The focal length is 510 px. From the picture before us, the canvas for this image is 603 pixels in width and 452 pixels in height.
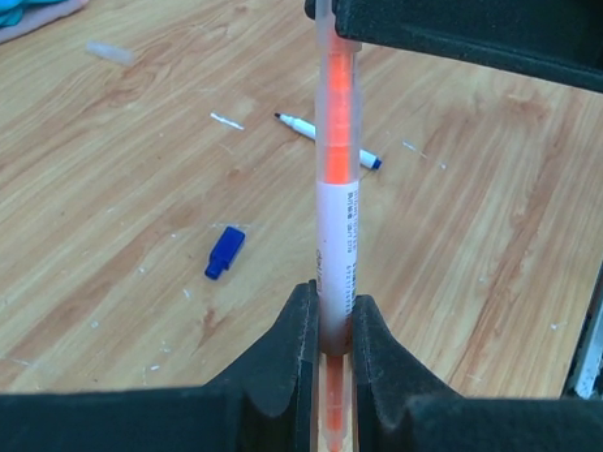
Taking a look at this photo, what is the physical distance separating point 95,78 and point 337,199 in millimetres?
317

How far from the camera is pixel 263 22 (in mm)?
450

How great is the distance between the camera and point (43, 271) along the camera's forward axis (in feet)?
0.950

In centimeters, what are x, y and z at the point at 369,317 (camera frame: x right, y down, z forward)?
(1.6, 2.1, 11.8)

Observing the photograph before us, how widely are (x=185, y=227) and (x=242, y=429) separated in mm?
286

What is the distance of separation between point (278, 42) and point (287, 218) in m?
0.180

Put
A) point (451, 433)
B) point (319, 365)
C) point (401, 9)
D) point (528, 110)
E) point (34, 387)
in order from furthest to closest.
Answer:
point (528, 110) > point (34, 387) > point (319, 365) > point (401, 9) > point (451, 433)

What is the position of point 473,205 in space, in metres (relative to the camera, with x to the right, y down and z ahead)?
(0.133, -0.016, 0.385)

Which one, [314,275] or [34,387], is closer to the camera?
[34,387]

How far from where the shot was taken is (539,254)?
371mm

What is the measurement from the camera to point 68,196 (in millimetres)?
318

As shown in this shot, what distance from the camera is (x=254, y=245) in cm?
32.6

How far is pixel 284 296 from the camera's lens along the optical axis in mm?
310

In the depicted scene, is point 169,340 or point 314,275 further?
point 314,275

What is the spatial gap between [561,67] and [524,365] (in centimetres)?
25.9

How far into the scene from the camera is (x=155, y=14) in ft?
1.395

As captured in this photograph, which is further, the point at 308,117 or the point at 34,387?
the point at 308,117

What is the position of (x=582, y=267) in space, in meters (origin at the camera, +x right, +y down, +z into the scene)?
(0.216, 0.032, 0.373)

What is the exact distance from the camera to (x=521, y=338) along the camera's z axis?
328 mm

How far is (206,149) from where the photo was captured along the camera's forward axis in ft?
1.181

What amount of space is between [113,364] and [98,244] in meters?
0.073

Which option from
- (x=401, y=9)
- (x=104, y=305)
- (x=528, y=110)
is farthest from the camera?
(x=528, y=110)

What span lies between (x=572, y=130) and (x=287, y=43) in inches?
10.95
